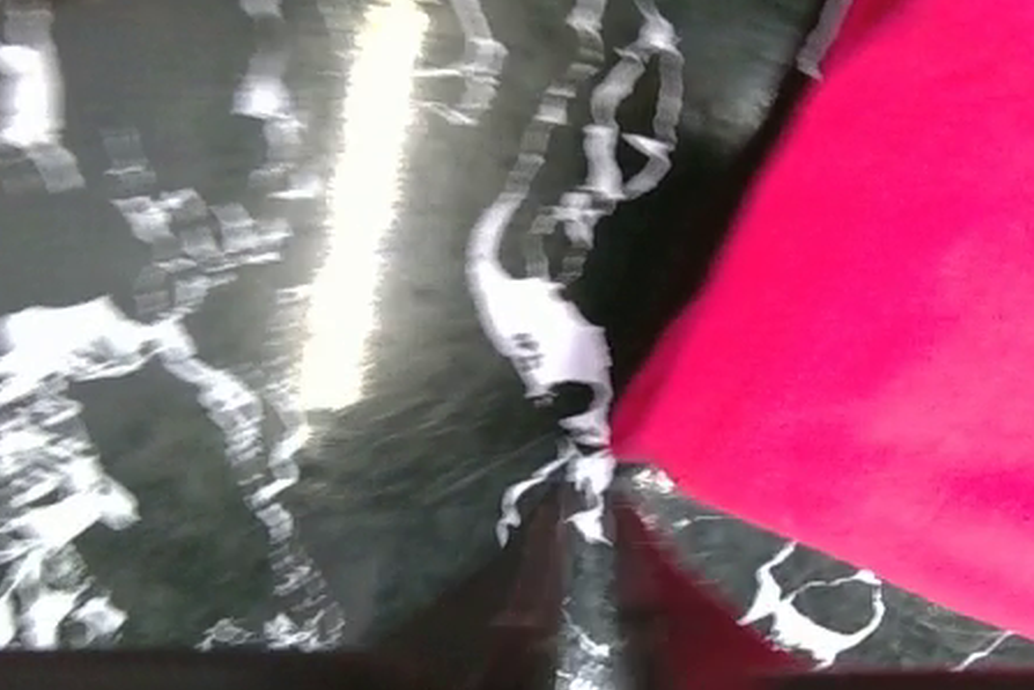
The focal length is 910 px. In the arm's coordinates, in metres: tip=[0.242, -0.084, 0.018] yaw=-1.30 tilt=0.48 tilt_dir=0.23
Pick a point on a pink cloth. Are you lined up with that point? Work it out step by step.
Pink cloth: pixel (1002, 348)
Where the gripper would land: (586, 478)
Offset right in the picture: about 0.066 m
Offset up in the picture: about 0.028 m
Picture right, in the arm's axes = (cos(yaw), sin(yaw)) = (cos(-1.30), sin(-1.30)) = (0.267, -0.964)
Picture up, in the arm's axes = (-sin(yaw), cos(yaw)) = (0.964, 0.267)
Move = offset right * picture right + offset up * picture up = 0.066 * (0.267, -0.964) + 0.028 * (0.964, 0.267) = (0.045, -0.056) m
Target = tip + move = (0.242, -0.084) + (0.045, -0.056) = (0.287, -0.140) m
Distance to move = sqrt(0.045^2 + (-0.056)^2) = 0.072 m
Lined up (within 0.02 m)? 0.072 >= 0.02, so no
